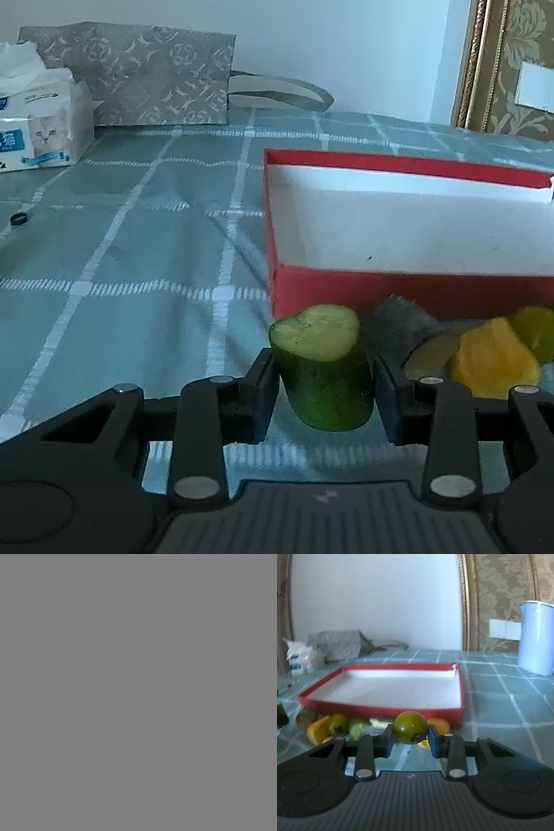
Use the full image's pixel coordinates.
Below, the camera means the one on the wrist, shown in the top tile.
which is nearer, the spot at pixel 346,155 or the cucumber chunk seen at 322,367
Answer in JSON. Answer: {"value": "cucumber chunk seen at 322,367"}
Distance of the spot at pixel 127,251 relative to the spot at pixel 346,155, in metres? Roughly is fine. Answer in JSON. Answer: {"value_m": 0.21}
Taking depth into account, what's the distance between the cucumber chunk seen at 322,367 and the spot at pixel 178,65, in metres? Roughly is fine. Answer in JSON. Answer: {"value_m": 0.48}
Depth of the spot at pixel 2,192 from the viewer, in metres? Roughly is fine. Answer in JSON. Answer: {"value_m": 0.34}
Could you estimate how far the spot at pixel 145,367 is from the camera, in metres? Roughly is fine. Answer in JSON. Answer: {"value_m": 0.20}
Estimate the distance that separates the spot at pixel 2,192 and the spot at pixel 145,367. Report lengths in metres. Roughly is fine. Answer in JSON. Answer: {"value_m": 0.27}
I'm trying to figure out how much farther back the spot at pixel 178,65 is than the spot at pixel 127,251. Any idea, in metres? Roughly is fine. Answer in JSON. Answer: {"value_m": 0.21}
